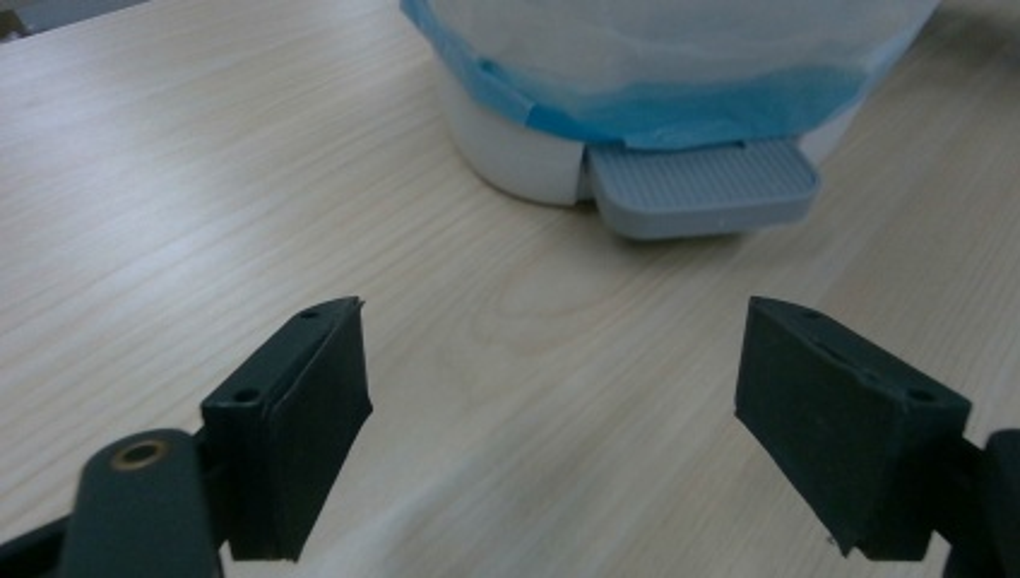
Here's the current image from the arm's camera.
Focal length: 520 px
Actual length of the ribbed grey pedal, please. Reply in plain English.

7.2 cm, roughly.

